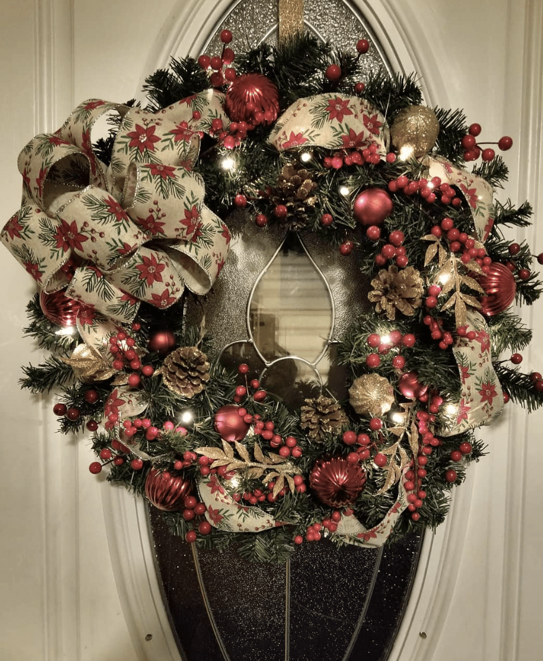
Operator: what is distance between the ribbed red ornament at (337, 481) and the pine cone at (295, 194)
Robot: 31.5 cm.
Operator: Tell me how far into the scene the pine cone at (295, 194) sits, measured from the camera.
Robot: 62.8 cm.
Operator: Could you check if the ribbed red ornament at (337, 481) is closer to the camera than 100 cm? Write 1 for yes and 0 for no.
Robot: 1
